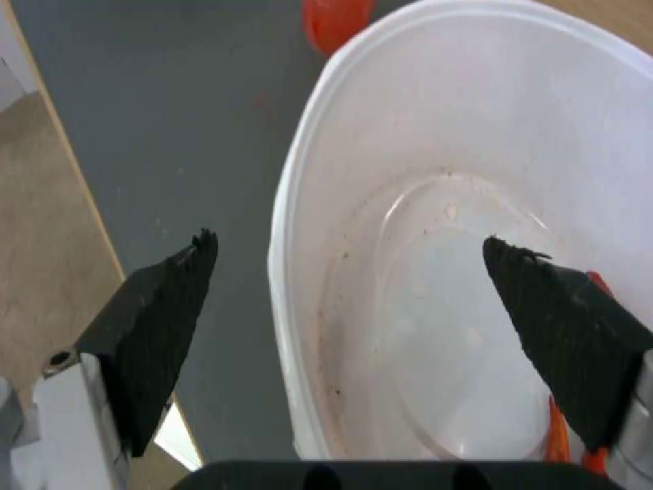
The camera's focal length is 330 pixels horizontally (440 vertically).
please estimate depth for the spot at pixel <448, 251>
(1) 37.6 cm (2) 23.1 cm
2
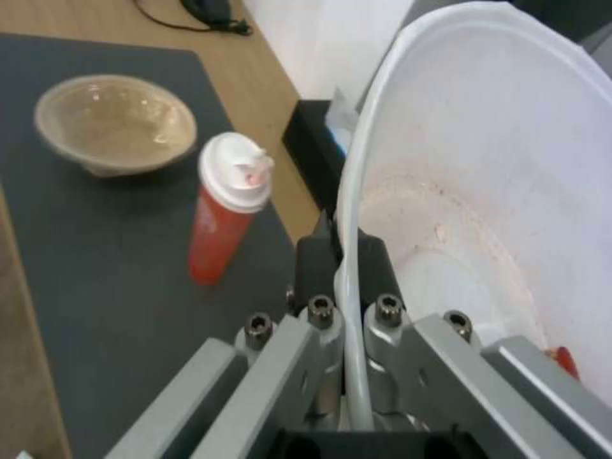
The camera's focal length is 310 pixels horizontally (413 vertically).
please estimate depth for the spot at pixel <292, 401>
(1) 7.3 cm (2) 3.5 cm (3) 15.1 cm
1
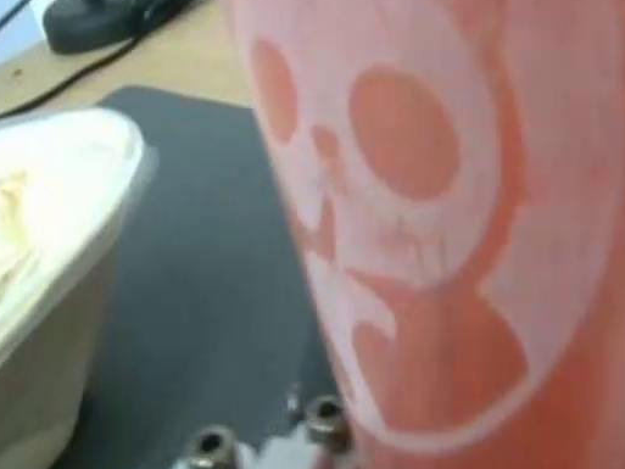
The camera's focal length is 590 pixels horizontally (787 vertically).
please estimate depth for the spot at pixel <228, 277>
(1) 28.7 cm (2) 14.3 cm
1
